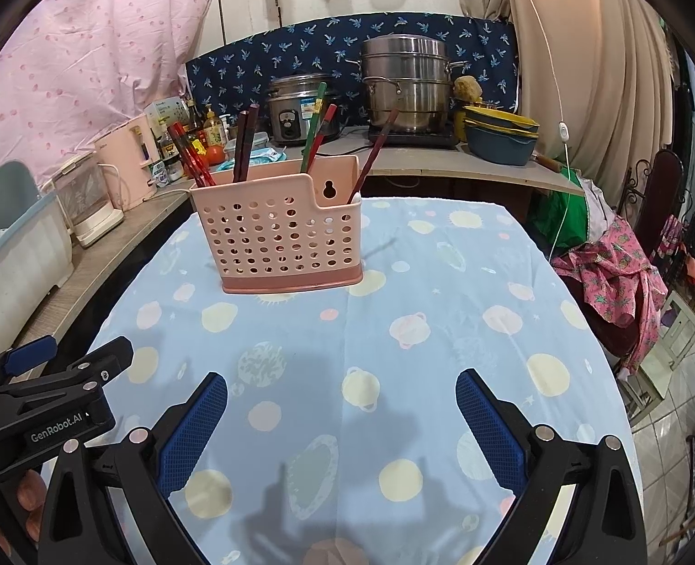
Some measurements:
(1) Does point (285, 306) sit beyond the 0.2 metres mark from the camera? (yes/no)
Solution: Yes
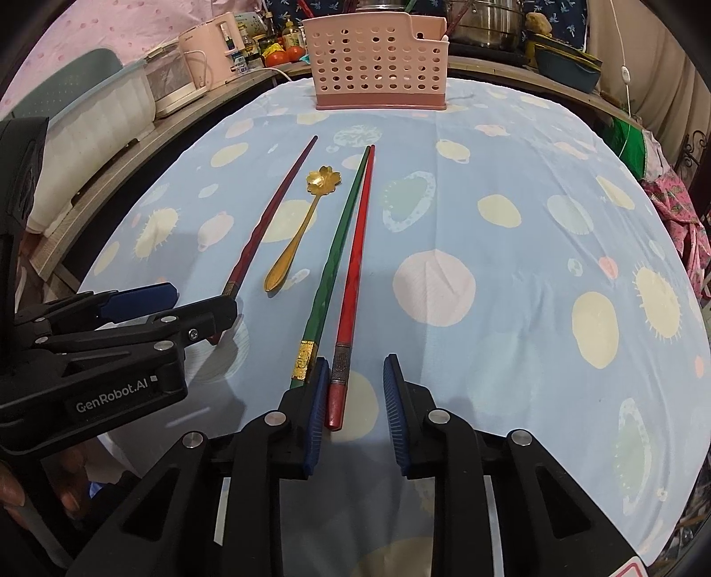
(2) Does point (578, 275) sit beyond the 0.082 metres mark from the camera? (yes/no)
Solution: Yes
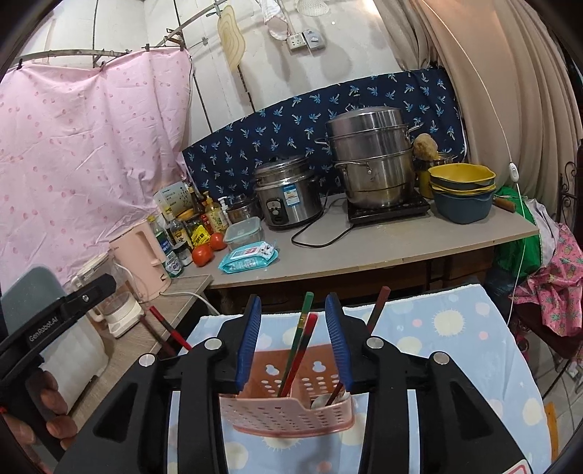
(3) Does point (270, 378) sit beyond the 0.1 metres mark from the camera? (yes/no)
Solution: Yes
